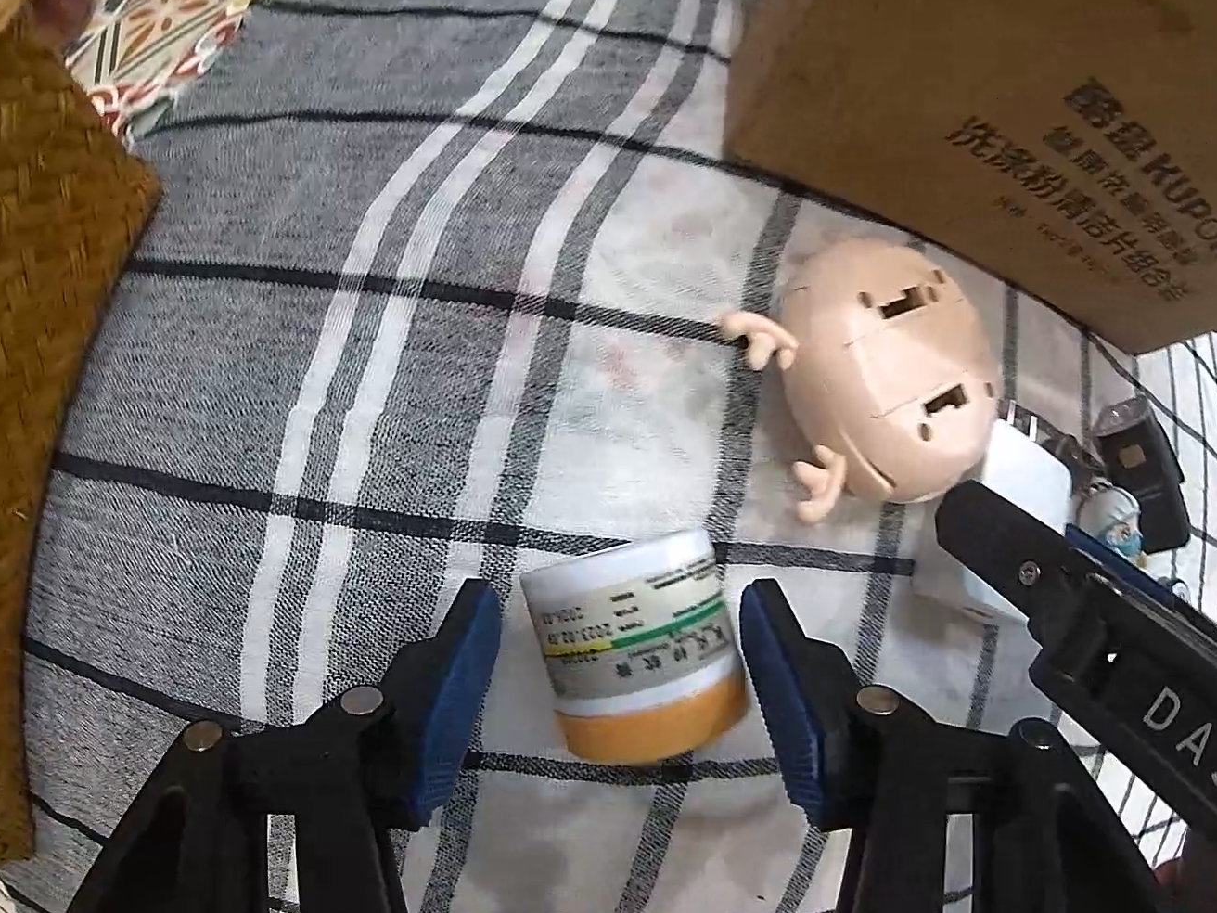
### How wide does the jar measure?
3.6 centimeters

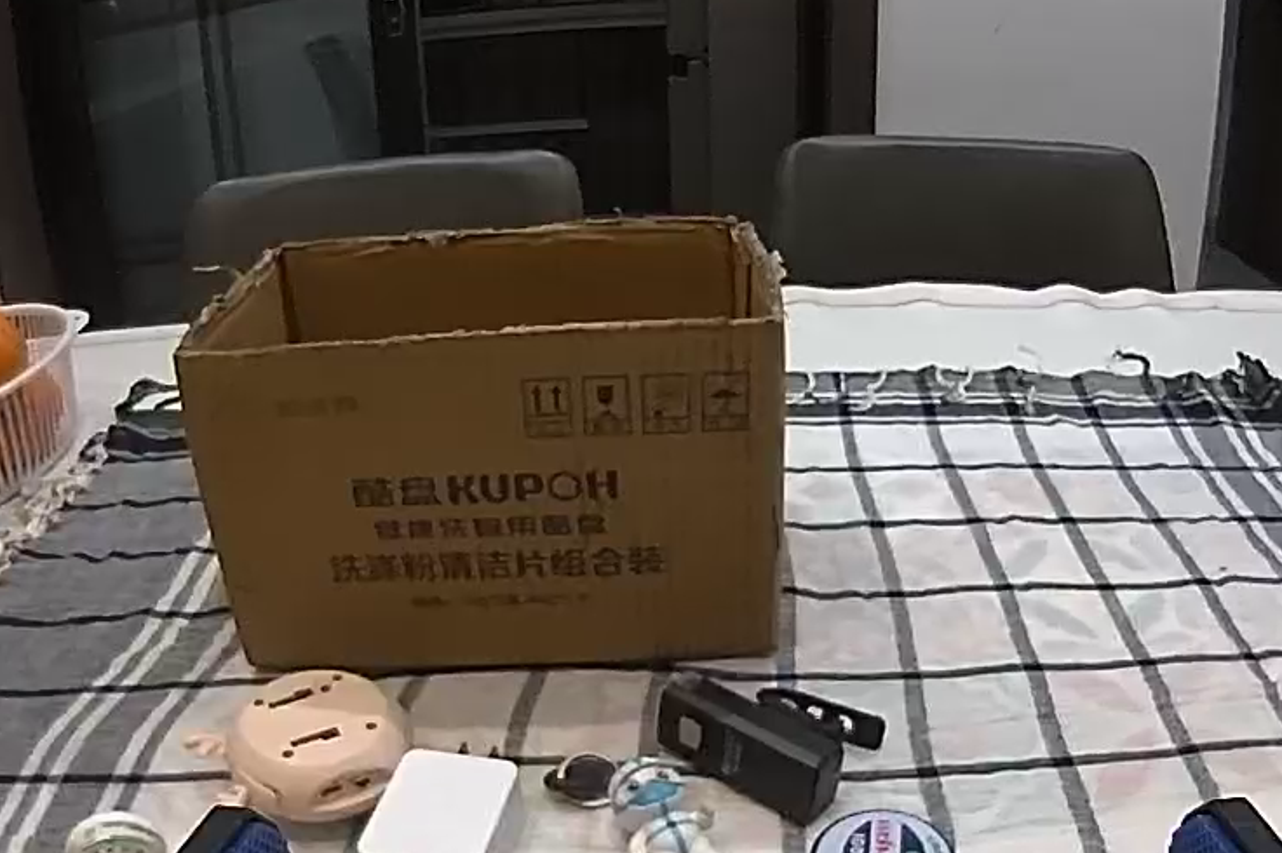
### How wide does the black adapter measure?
4.4 centimeters

